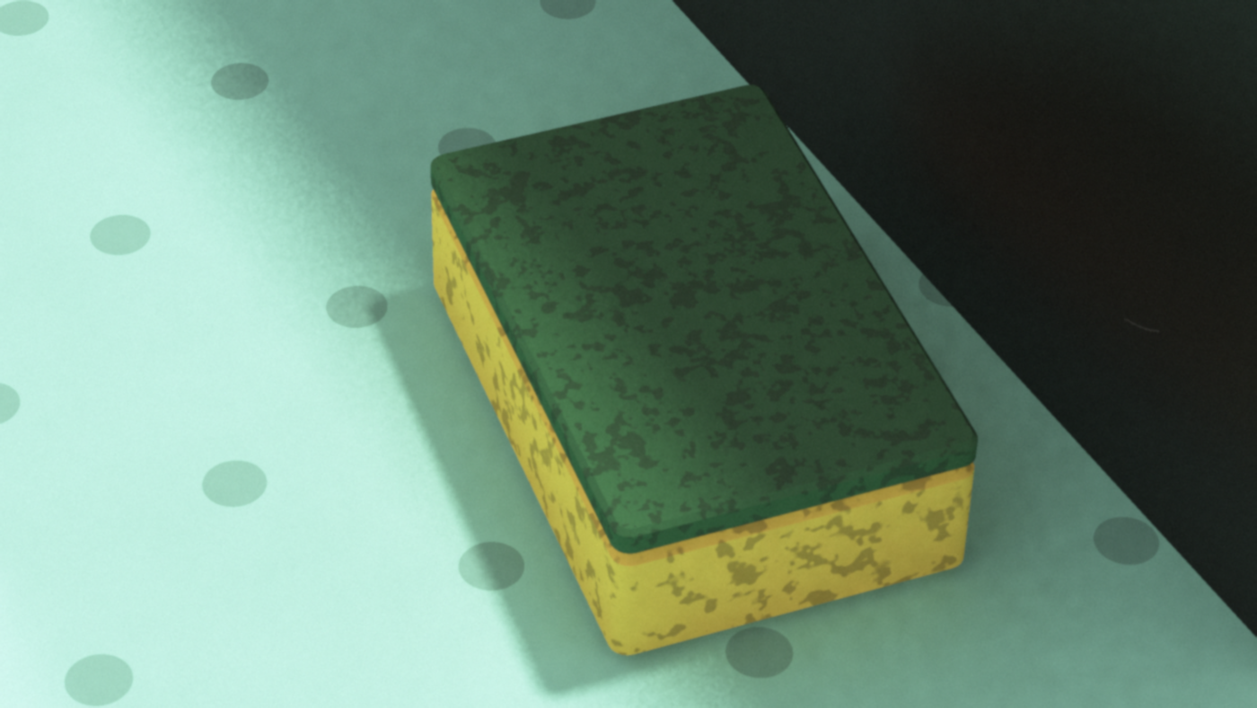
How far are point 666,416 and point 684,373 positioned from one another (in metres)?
0.01

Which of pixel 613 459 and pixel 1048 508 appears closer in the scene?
pixel 613 459

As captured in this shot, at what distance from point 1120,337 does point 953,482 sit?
0.137ft

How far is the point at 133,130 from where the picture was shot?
706 mm

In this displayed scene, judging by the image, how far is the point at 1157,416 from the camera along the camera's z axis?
61.8cm

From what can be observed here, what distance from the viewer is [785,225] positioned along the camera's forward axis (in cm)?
64.0

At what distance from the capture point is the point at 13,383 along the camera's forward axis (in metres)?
0.65

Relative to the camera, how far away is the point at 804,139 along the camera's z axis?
0.70 m

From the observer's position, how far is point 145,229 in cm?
68.5

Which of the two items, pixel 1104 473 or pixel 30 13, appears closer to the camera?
pixel 1104 473

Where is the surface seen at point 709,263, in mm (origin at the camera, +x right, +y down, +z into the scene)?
(14, -16, 633)

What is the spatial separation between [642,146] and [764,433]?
77 millimetres

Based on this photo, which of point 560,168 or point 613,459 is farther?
point 560,168

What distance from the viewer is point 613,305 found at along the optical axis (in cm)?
62.4

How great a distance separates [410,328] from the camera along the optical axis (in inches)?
26.23

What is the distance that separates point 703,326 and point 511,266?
37 millimetres

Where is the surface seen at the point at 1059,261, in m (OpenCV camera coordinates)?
(0.076, -0.016, 0.631)

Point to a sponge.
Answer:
(698,367)
